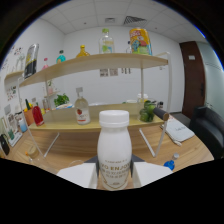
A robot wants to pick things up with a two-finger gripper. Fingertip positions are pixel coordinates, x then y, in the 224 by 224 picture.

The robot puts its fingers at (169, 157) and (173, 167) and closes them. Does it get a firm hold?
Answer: Yes

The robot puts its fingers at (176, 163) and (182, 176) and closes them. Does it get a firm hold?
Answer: No

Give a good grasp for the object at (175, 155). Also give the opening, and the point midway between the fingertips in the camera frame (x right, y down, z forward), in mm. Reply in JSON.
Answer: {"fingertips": [[167, 156], [175, 168]], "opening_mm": 53, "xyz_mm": [168, 140, 170]}

